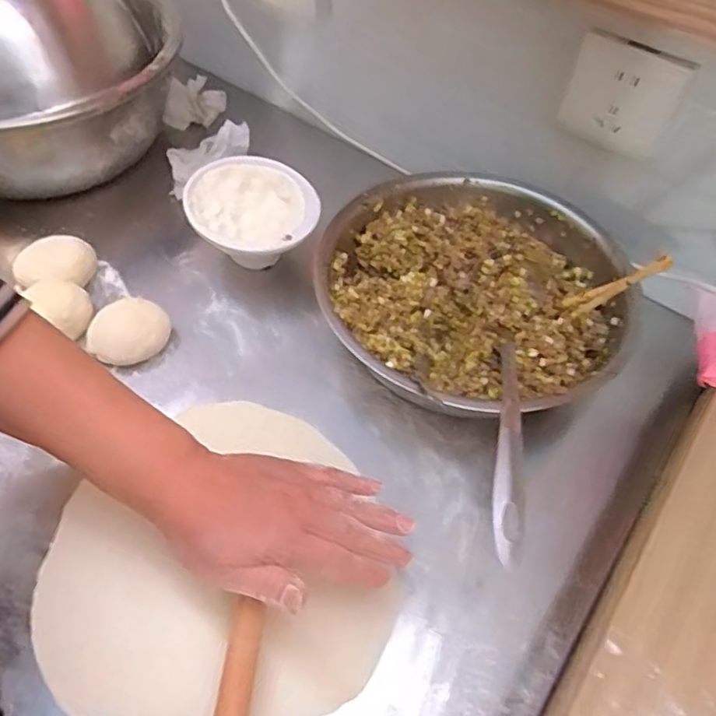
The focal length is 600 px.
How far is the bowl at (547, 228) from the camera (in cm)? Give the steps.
Edges: (314, 291), (639, 291)
True span ≈ 27.7 cm
Span in the image = 639 - 314 = 325 px
Distance = focal length * true span / span in the image = 600 * 27.7 / 325 = 51.1 cm
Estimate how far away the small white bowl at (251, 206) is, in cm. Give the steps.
Edges: (199, 168), (301, 242)
True span ≈ 12.2 cm
Span in the image = sqrt((301 - 199)^2 + (242 - 168)^2) = 126 px
Distance = focal length * true span / span in the image = 600 * 12.2 / 126 = 58.1 cm
